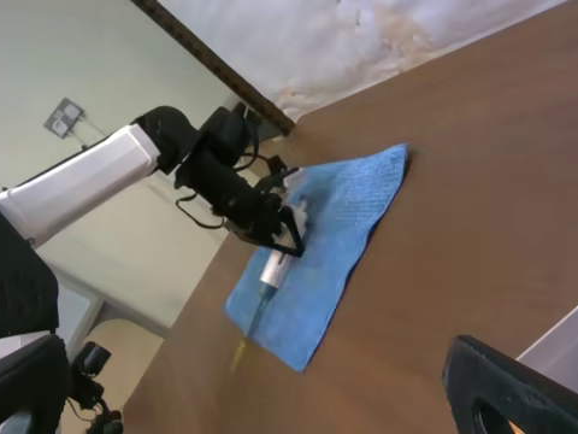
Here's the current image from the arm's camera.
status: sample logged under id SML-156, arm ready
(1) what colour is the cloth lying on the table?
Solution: light blue
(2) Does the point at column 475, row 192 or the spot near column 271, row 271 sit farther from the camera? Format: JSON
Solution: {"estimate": "spot near column 271, row 271"}
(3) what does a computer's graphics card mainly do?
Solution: it renders the images and video that get shown on the screen.
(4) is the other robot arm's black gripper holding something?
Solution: yes, it's gripping a slim object with a tapered end.
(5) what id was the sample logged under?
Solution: the sample was logged under SML-156.
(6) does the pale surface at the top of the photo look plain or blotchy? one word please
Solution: blotchy
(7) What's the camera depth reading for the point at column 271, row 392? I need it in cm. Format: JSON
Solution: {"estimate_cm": 46.6}
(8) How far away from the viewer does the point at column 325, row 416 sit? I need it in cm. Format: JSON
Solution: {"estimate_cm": 37.9}
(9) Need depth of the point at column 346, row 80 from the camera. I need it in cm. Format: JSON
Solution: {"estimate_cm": 76.3}
